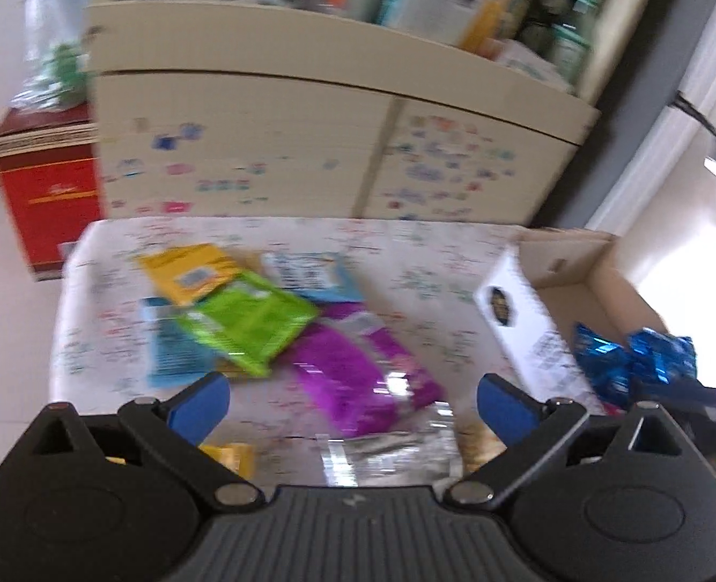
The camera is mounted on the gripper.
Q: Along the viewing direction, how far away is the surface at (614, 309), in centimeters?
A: Roughly 41.7 cm.
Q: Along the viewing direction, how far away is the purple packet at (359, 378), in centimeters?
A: Roughly 25.9 cm.
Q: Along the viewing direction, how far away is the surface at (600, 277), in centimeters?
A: Roughly 43.5 cm.
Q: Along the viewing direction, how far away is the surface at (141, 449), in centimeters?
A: Roughly 7.3 cm.
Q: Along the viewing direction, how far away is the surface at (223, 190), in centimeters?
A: Roughly 35.7 cm.
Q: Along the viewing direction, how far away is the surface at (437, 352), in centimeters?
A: Roughly 33.4 cm.
